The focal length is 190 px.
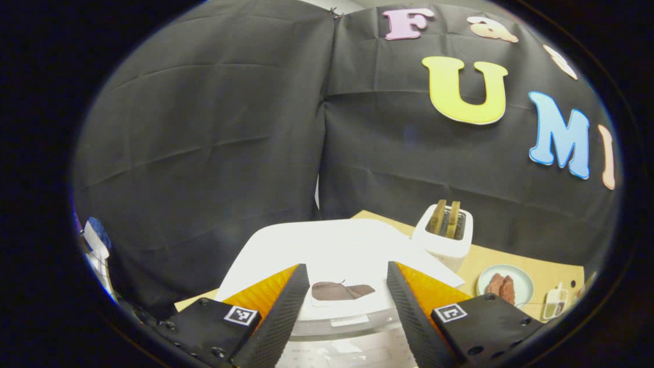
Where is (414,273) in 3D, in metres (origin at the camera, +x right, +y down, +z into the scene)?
(0.065, 0.078, 0.113)

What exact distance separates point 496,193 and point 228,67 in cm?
122.2

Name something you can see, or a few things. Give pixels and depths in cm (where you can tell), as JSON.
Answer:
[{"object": "white rice cooker", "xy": [343, 265]}, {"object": "dark brown button", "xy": [342, 291]}, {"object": "white toaster", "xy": [441, 241], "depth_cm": 31.3}, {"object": "pale plate", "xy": [522, 282]}, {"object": "wooden table", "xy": [492, 260]}]

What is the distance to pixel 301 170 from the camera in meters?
0.920

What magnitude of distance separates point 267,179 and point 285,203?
0.175 meters

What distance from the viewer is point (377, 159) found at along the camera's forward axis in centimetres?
80.8

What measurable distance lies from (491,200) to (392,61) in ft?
2.609

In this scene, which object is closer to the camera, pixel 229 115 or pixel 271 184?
pixel 229 115

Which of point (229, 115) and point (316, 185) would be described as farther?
point (316, 185)

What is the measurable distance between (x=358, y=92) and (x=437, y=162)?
0.525 m

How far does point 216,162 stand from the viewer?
656 millimetres

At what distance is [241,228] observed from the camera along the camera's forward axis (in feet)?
2.596

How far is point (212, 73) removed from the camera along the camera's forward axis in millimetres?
510

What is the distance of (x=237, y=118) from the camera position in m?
0.659

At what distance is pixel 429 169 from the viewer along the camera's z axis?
25.60 inches

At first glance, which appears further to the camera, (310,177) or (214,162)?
(310,177)

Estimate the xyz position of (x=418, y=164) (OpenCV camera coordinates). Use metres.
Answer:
(0.373, -0.091, 0.679)

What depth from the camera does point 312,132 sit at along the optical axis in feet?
2.958
